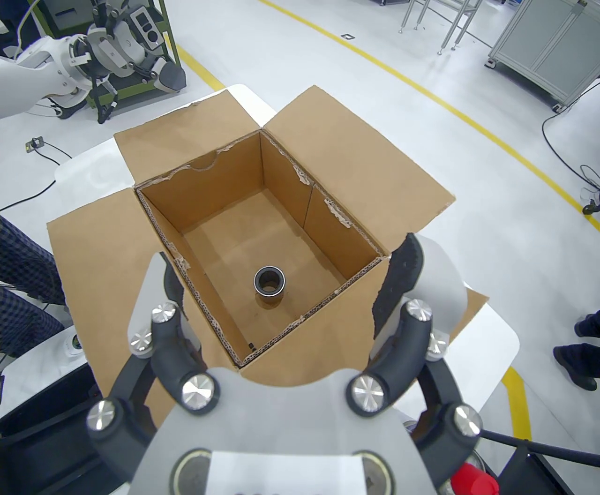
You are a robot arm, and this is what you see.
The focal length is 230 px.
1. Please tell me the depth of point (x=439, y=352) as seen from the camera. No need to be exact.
Maybe 7 cm.
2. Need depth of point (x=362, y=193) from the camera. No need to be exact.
About 32 cm from the camera.
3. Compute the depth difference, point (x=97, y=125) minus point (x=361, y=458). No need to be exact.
It's 131 cm deeper.
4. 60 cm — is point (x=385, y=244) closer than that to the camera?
yep
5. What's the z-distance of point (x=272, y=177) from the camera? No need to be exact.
Roughly 46 cm.
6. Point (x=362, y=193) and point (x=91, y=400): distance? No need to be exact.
~94 cm
